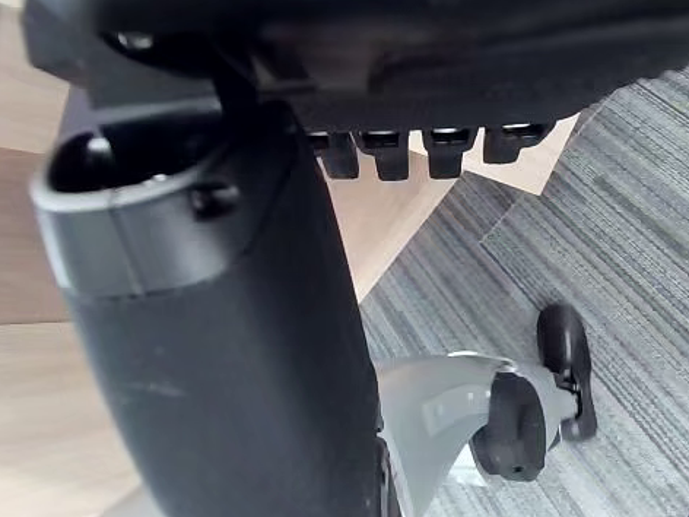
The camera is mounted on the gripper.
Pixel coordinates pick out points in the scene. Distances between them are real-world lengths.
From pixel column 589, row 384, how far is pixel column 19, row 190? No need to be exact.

88 cm

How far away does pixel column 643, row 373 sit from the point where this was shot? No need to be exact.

55 cm

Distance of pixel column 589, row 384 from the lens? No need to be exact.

58 cm

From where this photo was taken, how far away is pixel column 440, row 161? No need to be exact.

13 cm

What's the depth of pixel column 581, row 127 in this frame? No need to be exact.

61 cm

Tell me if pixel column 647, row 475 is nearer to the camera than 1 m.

yes

